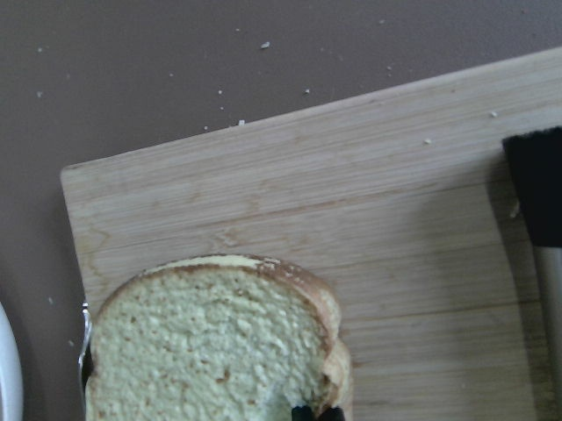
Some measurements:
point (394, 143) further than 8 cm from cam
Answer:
yes
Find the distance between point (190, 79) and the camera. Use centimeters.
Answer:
18.7 cm
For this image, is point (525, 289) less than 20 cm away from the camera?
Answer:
yes
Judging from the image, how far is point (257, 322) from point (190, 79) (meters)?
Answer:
0.115 m
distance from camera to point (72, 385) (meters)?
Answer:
0.212 m
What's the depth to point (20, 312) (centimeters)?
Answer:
21.7 cm
